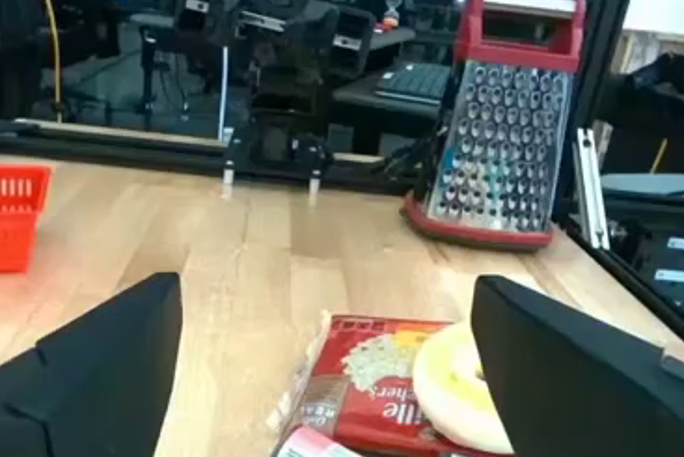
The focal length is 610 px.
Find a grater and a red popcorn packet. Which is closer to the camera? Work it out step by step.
Grater: pixel (481, 198), depth ≈ 62.1 cm
Red popcorn packet: pixel (358, 403), depth ≈ 34.7 cm
Depths: 34.7 < 62.1
Answer: red popcorn packet
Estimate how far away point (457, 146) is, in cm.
61.5
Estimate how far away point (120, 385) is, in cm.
7.6
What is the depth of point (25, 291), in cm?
46.1
